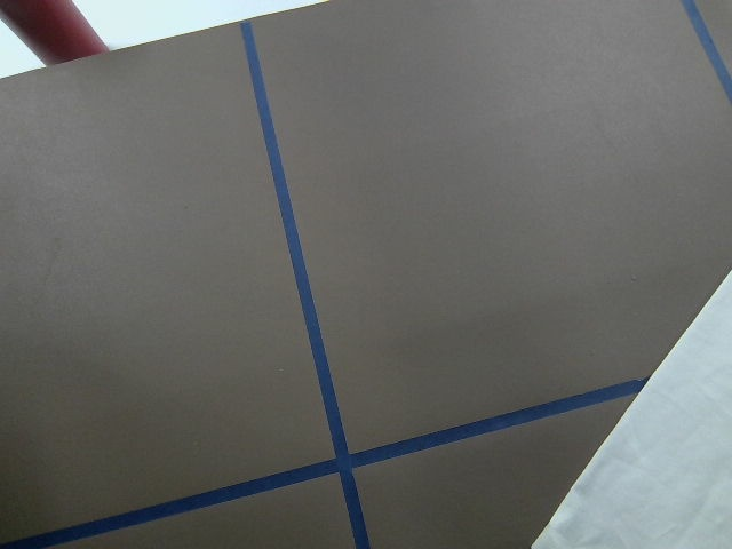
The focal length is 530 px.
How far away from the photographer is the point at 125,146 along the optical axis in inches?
18.24

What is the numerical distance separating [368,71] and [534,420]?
1.069 ft

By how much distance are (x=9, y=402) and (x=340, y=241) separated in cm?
28.7

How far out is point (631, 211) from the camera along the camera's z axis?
439mm

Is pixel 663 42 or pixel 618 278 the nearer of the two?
pixel 618 278

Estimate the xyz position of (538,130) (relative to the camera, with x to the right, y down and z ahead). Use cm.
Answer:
(14.8, -12.6, 45.8)

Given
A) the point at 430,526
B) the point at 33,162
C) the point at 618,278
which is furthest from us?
the point at 33,162

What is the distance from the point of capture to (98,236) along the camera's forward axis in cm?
44.4

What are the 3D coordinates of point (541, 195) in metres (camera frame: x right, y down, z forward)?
(0.146, -0.069, 0.444)

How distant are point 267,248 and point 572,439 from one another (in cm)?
28.0

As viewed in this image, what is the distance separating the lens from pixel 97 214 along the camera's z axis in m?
0.45

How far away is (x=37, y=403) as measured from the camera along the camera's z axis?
412 mm

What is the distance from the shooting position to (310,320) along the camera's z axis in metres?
0.42

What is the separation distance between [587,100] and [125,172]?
0.41 m

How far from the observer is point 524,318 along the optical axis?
419 millimetres

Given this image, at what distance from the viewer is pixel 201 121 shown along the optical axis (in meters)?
0.47

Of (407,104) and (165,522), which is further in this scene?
(407,104)

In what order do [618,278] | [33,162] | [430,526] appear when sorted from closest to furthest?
[430,526], [618,278], [33,162]

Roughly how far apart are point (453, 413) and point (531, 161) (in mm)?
220

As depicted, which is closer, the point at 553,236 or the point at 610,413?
the point at 610,413

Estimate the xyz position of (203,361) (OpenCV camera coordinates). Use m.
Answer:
(-0.128, 0.066, 0.417)

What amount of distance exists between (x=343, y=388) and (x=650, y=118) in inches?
13.69

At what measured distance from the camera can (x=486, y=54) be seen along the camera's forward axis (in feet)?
1.56
